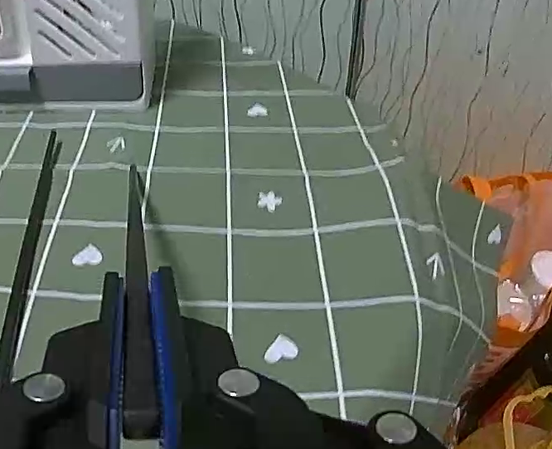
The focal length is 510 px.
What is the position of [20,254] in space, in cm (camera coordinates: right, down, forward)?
(-13.2, 1.8, 24.2)

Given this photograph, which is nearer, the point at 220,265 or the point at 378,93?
the point at 220,265

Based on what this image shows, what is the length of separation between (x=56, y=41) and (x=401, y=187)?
246mm

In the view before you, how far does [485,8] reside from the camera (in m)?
0.569

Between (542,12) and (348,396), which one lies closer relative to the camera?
(348,396)

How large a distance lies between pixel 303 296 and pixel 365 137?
0.146 m

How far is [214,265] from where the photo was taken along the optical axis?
0.853 feet

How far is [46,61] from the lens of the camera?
12.38 inches

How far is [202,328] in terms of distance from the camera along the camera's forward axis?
0.104 meters

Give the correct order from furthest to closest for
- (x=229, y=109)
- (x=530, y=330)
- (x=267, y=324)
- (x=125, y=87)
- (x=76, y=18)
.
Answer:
(x=530, y=330), (x=229, y=109), (x=125, y=87), (x=76, y=18), (x=267, y=324)

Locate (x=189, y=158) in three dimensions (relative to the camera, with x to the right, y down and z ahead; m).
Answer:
(-0.055, -0.042, 0.320)

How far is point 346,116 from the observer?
14.70 inches

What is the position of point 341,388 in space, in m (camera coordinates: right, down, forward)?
(0.032, 0.072, 0.217)

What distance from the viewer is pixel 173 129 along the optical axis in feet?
1.125

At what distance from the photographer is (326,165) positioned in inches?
12.88

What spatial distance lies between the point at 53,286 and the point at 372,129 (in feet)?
0.790

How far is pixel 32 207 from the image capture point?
0.265 meters

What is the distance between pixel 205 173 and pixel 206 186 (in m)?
0.012

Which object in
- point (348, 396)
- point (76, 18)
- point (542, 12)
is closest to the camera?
point (348, 396)

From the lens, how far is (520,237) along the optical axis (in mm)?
632

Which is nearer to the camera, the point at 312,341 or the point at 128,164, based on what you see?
the point at 312,341

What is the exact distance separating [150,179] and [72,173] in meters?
0.049

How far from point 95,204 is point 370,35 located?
1.546 ft
